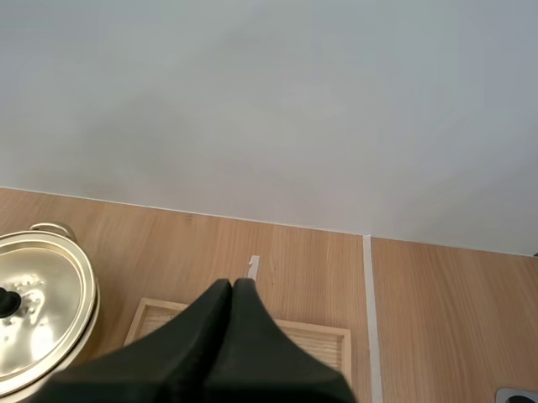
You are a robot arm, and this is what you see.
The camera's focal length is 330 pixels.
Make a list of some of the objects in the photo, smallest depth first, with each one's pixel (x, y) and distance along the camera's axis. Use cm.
gold metal pot: [50, 296], 34.7 cm
wooden tray: [331, 346], 39.4 cm

